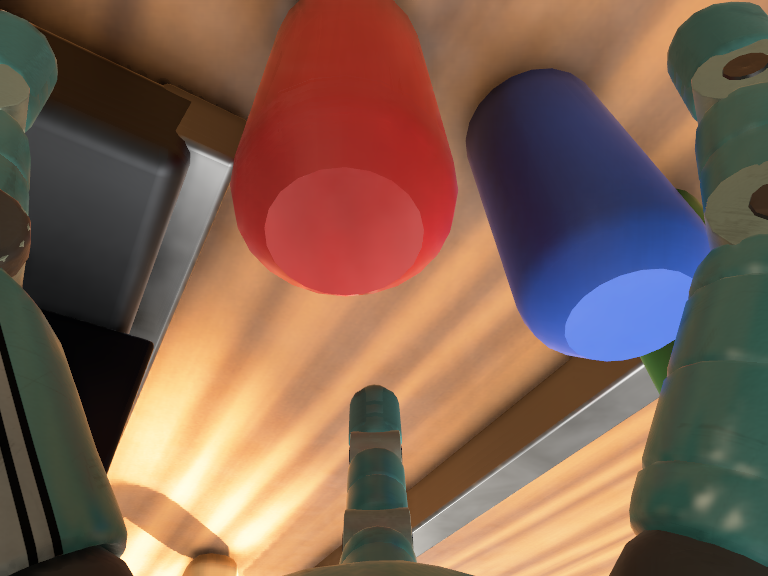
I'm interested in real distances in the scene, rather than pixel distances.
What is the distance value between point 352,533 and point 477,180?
0.437ft

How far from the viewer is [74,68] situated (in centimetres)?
17.2

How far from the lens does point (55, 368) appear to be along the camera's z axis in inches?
2.39

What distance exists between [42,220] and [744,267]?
7.89 inches

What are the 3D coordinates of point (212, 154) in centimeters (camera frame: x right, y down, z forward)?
(-6.0, -4.7, 18.2)

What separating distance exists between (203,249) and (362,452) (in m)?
0.142

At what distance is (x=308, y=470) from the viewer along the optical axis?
404 millimetres

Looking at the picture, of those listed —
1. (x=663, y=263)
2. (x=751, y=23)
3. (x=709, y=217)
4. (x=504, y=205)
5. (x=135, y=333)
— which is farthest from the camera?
(x=135, y=333)

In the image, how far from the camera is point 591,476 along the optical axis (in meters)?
0.431

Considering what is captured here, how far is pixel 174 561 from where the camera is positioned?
1.691 feet

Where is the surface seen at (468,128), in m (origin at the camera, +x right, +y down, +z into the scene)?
(0.035, -0.066, 0.215)

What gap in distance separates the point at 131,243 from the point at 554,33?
6.84 inches

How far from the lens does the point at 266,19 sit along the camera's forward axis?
18.4 centimetres

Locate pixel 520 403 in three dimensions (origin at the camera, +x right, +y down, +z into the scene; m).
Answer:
(0.092, 0.077, 0.346)

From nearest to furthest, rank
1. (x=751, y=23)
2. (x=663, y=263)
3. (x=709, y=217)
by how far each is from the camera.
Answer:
(x=709, y=217)
(x=751, y=23)
(x=663, y=263)

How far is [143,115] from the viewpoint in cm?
17.4

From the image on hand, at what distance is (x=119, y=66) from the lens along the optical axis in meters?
0.187

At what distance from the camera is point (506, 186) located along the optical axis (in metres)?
0.168

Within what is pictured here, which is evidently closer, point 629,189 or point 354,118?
point 354,118

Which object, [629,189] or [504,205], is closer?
[629,189]

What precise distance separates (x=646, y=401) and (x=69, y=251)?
298 mm

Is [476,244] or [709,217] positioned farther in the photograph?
[476,244]

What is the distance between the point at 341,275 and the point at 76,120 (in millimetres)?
103
